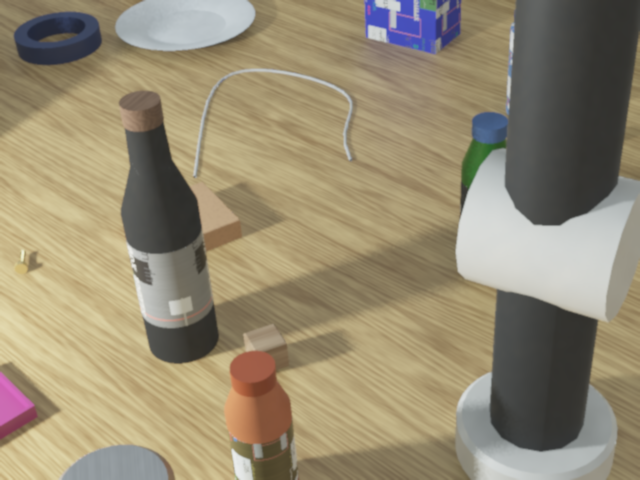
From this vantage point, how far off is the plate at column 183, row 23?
137.2 centimeters
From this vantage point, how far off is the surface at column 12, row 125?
118.2 centimeters
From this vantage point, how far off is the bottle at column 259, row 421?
66.3 centimeters
